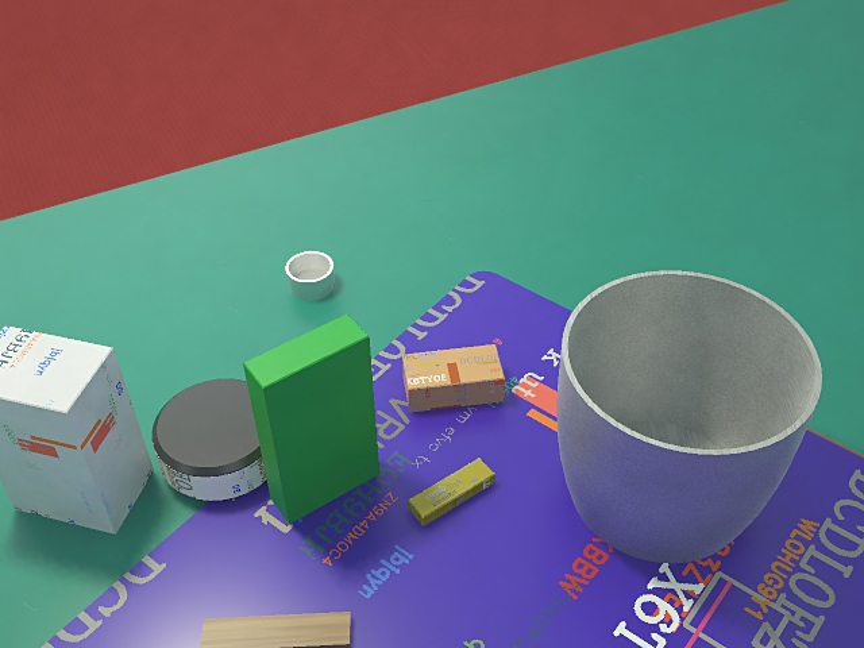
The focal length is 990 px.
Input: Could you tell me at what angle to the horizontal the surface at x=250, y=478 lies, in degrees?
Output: 90
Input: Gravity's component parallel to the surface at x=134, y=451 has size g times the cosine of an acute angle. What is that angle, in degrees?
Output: 0
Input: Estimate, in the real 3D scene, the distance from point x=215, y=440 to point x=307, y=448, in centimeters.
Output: 7.8
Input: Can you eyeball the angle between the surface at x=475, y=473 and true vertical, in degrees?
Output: 90
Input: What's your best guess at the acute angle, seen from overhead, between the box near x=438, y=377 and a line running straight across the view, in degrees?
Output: 8
